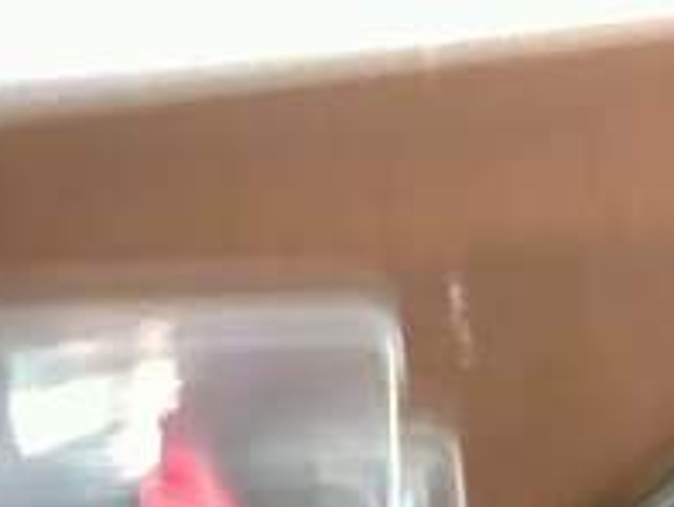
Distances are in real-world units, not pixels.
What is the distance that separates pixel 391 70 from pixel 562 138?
0.351ft

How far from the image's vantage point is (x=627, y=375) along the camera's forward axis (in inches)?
19.31

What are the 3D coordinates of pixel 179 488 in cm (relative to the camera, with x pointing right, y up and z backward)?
(-6.1, -9.6, -46.9)

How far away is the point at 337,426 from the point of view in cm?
49.2

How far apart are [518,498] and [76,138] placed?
1.036 ft

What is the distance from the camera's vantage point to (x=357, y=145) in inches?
23.67

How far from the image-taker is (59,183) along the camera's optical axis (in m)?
0.619

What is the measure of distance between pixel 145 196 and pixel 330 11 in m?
0.139

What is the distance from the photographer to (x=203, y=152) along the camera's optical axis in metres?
0.615

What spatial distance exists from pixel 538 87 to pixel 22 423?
0.308 metres

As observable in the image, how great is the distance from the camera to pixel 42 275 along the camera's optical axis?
0.582 m

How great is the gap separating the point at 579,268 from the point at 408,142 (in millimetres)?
122

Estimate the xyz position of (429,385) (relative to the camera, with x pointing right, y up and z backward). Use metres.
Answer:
(0.043, -0.060, -0.506)

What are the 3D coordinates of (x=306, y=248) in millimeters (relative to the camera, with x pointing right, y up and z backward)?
(-12, 2, -566)

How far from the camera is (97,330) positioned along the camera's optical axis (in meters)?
0.442

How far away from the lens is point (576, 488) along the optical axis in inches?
18.21

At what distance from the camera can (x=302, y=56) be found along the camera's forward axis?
64.6 cm

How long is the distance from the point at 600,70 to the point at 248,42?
0.632 ft
